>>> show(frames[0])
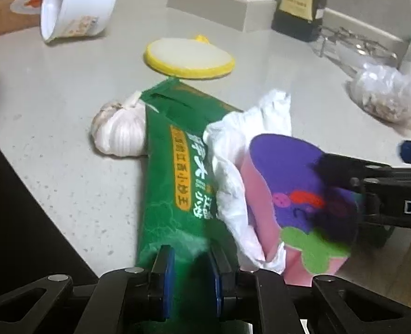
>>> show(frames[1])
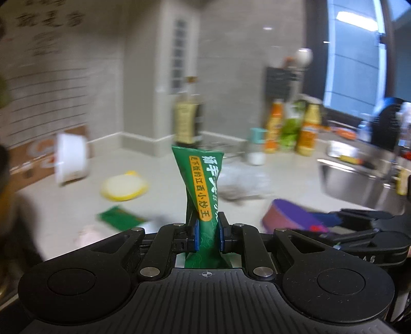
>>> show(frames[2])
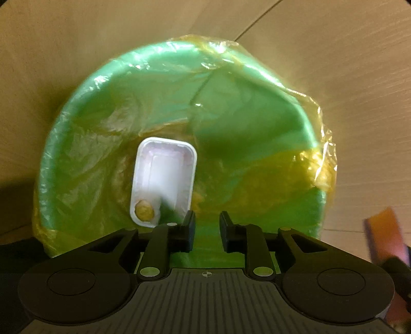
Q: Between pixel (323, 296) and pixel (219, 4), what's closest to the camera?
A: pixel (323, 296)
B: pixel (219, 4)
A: A
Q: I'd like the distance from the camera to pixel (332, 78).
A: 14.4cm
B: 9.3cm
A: A
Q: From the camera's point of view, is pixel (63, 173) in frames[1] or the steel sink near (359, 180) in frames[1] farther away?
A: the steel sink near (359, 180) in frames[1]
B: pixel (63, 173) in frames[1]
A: A
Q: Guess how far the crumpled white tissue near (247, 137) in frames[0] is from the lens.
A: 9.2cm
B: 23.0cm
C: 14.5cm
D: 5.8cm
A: B
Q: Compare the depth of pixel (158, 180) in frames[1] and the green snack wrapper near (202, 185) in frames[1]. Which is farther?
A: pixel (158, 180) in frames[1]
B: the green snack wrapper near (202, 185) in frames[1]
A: A
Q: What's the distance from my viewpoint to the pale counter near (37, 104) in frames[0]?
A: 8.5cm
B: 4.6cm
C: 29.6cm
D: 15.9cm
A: C
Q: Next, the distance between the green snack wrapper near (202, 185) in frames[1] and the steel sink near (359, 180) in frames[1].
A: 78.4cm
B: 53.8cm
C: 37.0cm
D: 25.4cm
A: A
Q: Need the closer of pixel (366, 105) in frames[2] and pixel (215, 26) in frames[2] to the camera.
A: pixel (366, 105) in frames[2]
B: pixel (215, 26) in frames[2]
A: A
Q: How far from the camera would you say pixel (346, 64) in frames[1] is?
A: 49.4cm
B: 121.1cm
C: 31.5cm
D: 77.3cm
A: D
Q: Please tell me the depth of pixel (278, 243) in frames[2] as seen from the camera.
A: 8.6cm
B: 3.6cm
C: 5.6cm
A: A
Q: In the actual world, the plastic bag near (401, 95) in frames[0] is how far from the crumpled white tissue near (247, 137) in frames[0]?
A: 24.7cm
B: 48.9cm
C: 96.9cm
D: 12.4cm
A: A
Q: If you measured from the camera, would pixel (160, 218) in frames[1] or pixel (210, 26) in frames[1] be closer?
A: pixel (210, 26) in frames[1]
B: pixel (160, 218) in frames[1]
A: B
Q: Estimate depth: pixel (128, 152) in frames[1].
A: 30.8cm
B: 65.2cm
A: B
